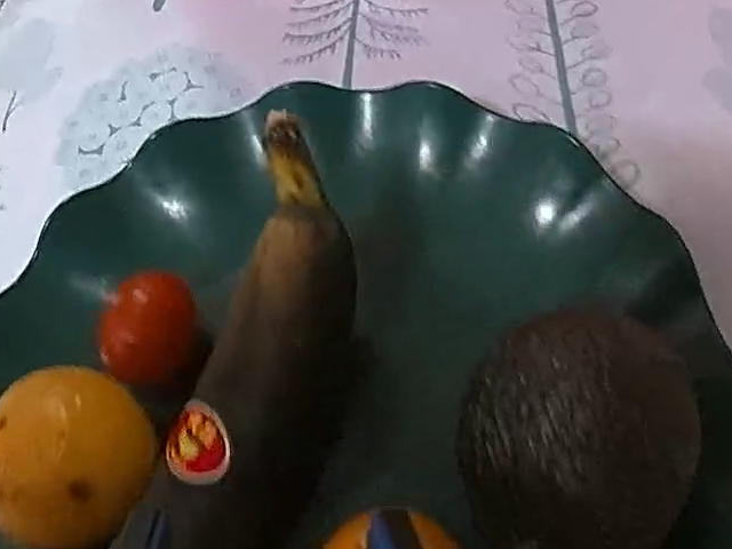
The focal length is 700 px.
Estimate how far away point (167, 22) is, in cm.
30.6
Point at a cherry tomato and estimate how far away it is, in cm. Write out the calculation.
Pixel: (146, 336)
Edges: (147, 272), (147, 386)
Apparent size = 386 - 272 = 114 px
True size: about 3.4 cm
Distance from the camera = focal length * true size / apparent size = 700 * 3.4 / 114 = 20.9 cm
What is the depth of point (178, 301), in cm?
20.9
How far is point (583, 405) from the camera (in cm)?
13.5
